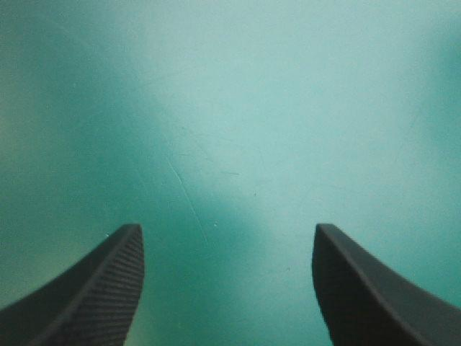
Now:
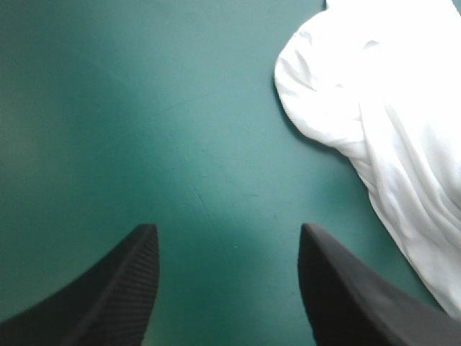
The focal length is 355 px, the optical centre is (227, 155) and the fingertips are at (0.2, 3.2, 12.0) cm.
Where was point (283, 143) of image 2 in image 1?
[265, 120]
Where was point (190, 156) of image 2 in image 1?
[169, 133]
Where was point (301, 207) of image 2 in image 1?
[282, 184]
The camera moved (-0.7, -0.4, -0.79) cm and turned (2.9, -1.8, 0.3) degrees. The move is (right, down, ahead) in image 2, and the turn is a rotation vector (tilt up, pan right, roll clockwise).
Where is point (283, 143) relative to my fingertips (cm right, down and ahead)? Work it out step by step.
Match in image 1: (265, 120)
Lens distortion: small
Without the rotation = (265, 120) rotated by (-2.9, 1.8, -0.3) degrees = (276, 138)
Parallax in x = 276 - 283 = -7 px, too small to triangulate
Estimated depth ≈ 31.1 cm
Right of the camera = (x - centre x) × depth / focal length = (283 - 227) × 31.1 / 355 = 4.9 cm
Down from the camera = (y - centre y) × depth / focal length = (143 - 155) × 31.1 / 355 = -1.1 cm
From the fingertips = (right, down, depth) - fingertips = (4.9, -1.1, 31.1) - (0.2, 3.2, 12.0) = (4.7, -4.3, 19.1) cm
Between the fingers? no
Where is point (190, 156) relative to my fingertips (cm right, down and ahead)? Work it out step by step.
Match in image 1: (169, 133)
Lens distortion: small, but there's too little parallax to triangulate reliably
Estimated depth ≈ 31.0 cm
Right of the camera = (x - centre x) × depth / focal length = (190 - 227) × 31.0 / 355 = -3.2 cm
Down from the camera = (y - centre y) × depth / focal length = (156 - 155) × 31.0 / 355 = 0.1 cm
From the fingertips = (right, down, depth) - fingertips = (-3.2, 0.1, 31.0) - (0.2, 3.2, 12.0) = (-3.4, -3.1, 19.0) cm
Between the fingers? no
